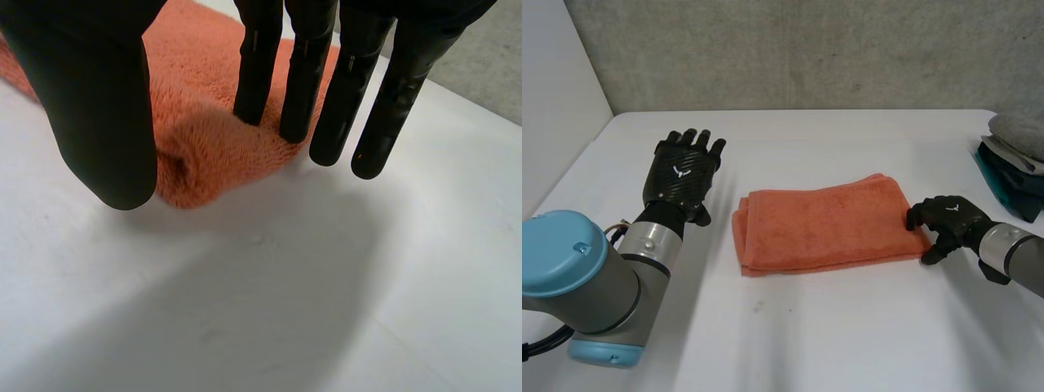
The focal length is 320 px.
The distance between the lens and the point at (502, 274) is 16.3 cm.
Straight-line distance, the point at (481, 127) to the point at (379, 238): 33.2 cm.
Of the point at (491, 99) and the point at (353, 240), the camera is farther from the point at (491, 99).
